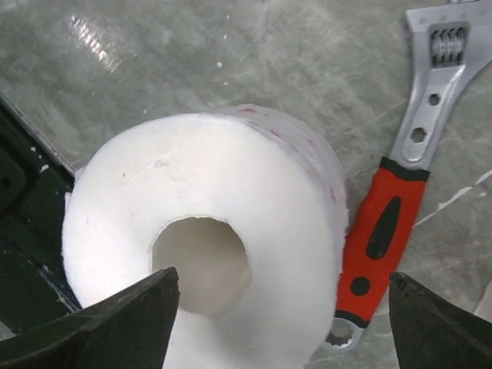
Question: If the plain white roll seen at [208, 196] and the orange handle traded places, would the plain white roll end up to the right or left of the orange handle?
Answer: right

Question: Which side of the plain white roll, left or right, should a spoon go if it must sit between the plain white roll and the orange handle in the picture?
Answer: right

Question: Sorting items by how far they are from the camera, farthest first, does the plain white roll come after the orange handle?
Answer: yes

